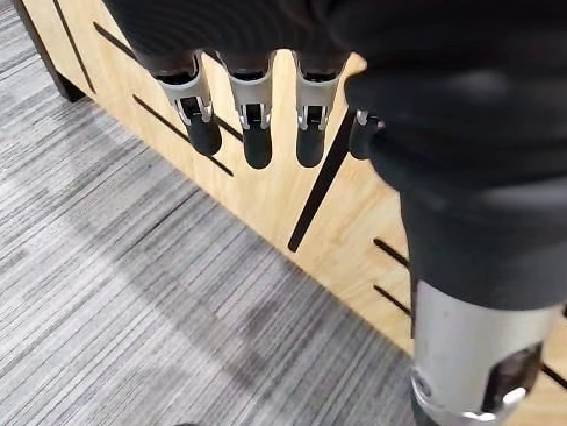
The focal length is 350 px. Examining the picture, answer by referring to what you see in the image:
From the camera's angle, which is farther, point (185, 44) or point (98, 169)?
point (98, 169)

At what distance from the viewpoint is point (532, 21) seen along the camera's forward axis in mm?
45

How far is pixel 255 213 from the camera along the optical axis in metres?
0.515

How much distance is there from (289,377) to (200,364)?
0.465ft

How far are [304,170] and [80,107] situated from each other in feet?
1.895

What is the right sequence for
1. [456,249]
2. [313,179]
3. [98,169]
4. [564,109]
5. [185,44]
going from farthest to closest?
[98,169] > [313,179] > [185,44] > [456,249] > [564,109]

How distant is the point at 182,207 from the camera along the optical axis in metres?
0.649

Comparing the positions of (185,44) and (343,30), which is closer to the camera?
(343,30)

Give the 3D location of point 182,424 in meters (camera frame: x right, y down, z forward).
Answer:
(-0.144, 0.303, 0.482)

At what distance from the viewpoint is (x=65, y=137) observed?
0.686 m

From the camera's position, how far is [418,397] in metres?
0.102

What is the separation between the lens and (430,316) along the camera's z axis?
0.274 ft

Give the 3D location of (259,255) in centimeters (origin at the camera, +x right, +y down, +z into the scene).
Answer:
(-4.2, 7.7, 62.7)

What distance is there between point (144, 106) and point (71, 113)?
29.6cm

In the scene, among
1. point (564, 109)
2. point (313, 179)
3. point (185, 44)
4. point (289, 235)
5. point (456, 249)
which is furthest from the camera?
point (289, 235)

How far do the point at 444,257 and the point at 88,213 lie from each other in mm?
659

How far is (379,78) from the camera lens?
0.206ft

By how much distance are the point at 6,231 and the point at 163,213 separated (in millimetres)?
242

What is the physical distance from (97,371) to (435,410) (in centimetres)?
53.9

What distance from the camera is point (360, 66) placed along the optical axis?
0.224 metres

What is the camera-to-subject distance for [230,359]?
21.10 inches

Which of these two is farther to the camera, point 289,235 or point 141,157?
point 141,157

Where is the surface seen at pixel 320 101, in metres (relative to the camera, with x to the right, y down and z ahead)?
(0.016, -0.046, 0.151)
